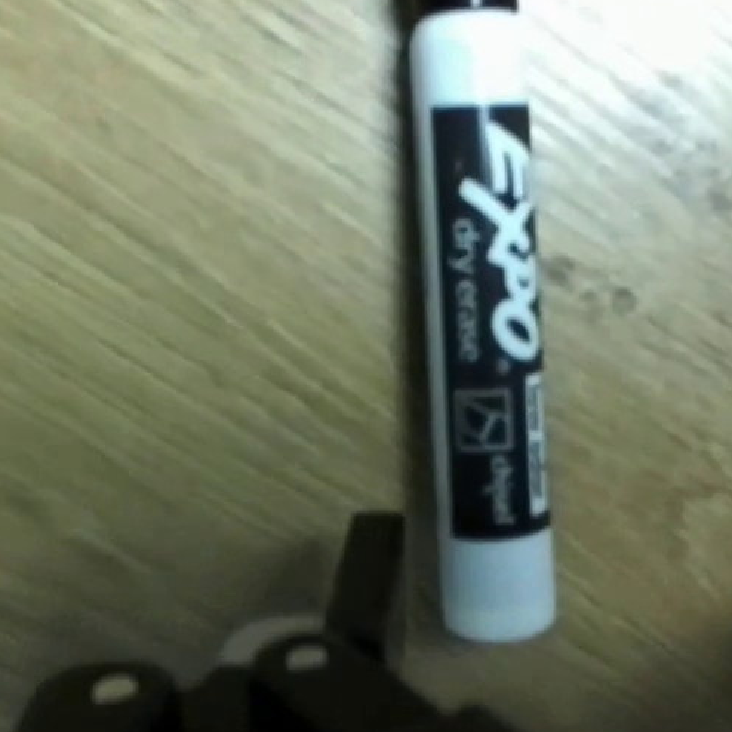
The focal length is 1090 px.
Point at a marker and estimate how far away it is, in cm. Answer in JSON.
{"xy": [477, 436], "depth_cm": 16.3}
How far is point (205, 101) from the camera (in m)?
0.165
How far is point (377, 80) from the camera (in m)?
0.166
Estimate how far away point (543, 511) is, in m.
0.169
